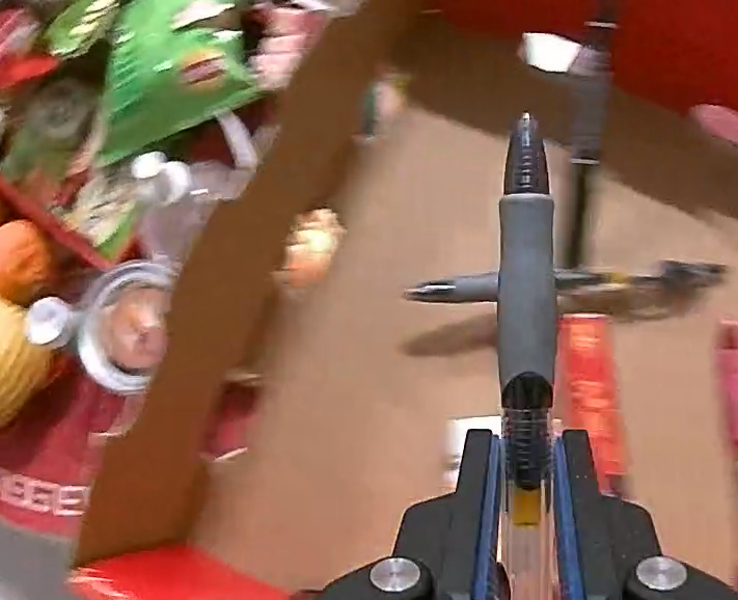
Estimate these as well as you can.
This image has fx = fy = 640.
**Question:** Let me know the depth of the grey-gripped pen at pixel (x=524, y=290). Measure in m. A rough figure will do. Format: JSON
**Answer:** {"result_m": 0.11}

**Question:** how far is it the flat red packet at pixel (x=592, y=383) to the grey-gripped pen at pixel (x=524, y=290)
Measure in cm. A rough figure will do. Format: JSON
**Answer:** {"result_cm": 16}

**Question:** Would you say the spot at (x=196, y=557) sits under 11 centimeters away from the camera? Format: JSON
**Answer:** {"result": false}

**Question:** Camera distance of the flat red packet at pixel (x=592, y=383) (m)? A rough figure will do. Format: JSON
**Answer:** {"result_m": 0.24}

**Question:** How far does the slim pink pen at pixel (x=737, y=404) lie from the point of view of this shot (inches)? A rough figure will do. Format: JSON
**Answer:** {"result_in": 9}

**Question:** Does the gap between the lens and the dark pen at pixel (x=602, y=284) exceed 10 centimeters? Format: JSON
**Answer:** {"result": true}

